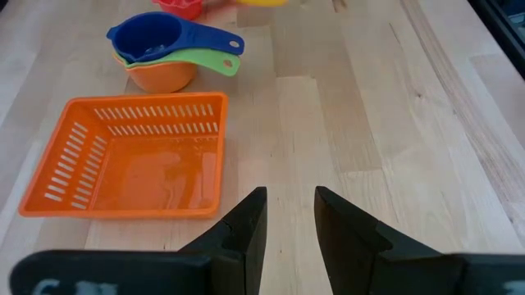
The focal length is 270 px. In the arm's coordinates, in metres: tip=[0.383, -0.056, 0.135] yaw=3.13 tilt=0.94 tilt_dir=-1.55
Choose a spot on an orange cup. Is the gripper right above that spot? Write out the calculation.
Orange cup: pixel (161, 78)
Going straight down, the gripper lands at: (284, 263)
Error right in the picture ≈ -0.129 m
Error up in the picture ≈ 0.184 m
Picture right, in the arm's axes = (cos(yaw), sin(yaw)) = (cos(3.13), sin(3.13)) = (-1.000, 0.012)
Picture up, in the arm's axes = (-sin(yaw), cos(yaw)) = (-0.012, -1.000)
Move = error right × picture right + error up × picture up = -0.129 × (-1.000, 0.012) + 0.184 × (-0.012, -1.000) = (0.127, -0.186) m
Target = tip + move = (0.383, -0.056) + (0.127, -0.186) = (0.510, -0.242) m
Length of the move = √(0.127² + (-0.186)²) = 0.225 m
Lined up (within 0.02 m)? 0.225 ≥ 0.02, so no
